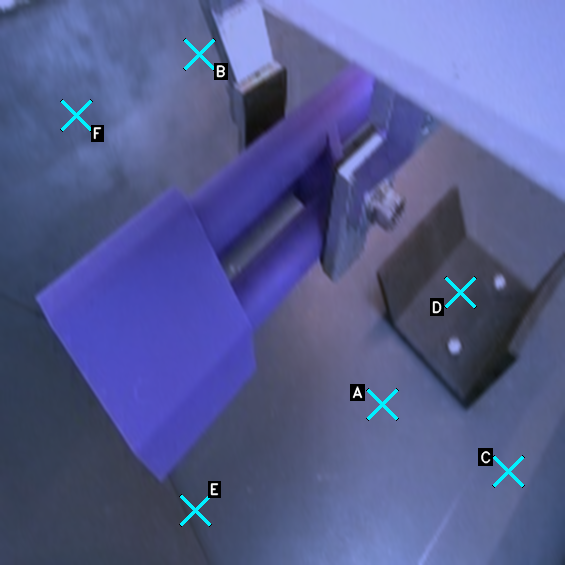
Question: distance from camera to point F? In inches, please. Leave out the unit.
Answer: 10.8

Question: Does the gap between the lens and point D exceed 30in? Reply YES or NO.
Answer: NO

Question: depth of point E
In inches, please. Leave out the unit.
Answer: 9.8

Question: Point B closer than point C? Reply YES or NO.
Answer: NO

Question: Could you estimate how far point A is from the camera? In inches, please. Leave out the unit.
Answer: 11.1

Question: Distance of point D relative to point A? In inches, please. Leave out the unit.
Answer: 4.5

